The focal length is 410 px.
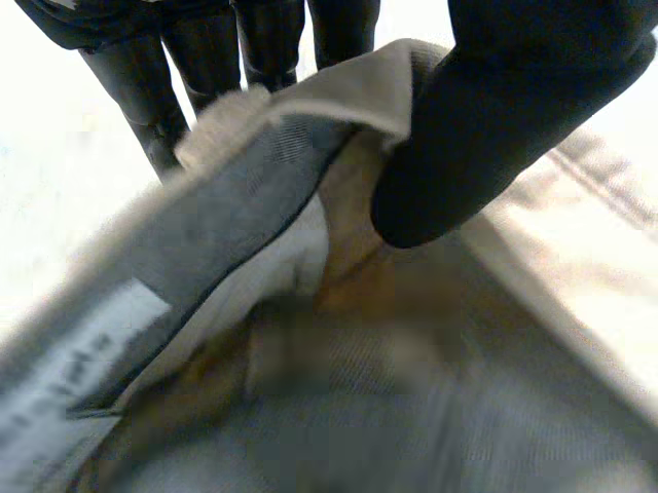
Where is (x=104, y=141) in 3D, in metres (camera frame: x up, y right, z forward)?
(0.129, -0.267, 0.475)

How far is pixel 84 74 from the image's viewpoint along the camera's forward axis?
0.470 meters

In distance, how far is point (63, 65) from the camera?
462 mm

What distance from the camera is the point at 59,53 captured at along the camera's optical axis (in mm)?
461

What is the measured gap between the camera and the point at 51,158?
45.5 centimetres

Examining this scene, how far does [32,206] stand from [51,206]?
0.062ft

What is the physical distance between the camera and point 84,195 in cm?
46.6

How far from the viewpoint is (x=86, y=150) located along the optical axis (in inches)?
18.42

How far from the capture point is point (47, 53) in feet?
1.500

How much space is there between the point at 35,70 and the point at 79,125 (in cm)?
7.3

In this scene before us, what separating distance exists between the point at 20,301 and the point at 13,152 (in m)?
0.165

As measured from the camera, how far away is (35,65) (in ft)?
1.484

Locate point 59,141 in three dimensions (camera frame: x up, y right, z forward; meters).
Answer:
(0.125, -0.310, 0.458)

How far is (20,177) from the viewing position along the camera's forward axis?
44.5 centimetres

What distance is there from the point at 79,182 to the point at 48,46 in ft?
0.517

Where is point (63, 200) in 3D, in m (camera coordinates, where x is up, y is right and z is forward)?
(0.056, -0.306, 0.458)
